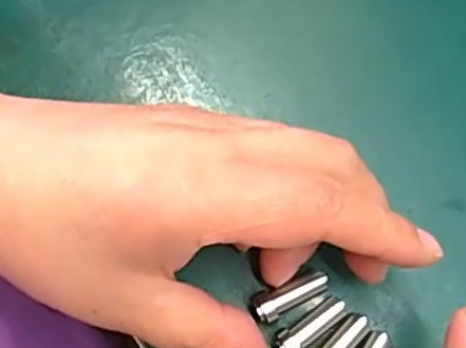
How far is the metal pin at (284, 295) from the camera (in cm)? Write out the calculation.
Edges: (251, 313), (327, 276)
True span ~ 2.9 cm
Apparent span = sqrt((327 - 251)**2 + (313 - 276)**2) = 85 px
Focal length ~ 690 px
Distance = focal length * true span / apparent span = 690 * 2.9 / 85 = 23.5 cm
